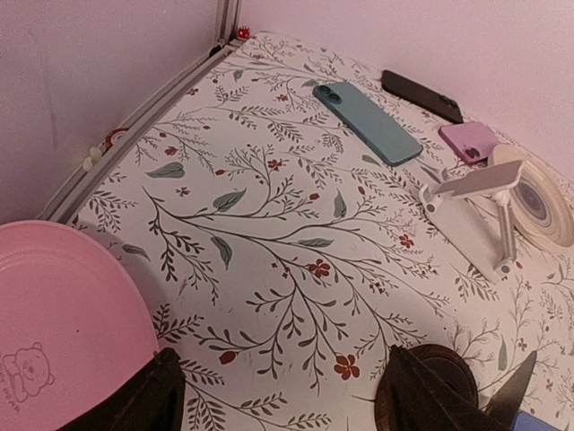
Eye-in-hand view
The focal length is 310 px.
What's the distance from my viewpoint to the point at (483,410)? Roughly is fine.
Roughly 17 centimetres.
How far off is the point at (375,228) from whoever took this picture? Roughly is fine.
The point at (375,228) sits about 26 centimetres away.
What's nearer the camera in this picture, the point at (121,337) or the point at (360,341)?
The point at (121,337) is closer.
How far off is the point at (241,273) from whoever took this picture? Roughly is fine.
I'd say 21 centimetres.
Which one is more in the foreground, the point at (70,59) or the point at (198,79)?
The point at (70,59) is closer.
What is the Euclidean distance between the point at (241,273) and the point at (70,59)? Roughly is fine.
Somewhere around 25 centimetres.
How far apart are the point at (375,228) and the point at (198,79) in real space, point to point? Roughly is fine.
I'd say 28 centimetres.
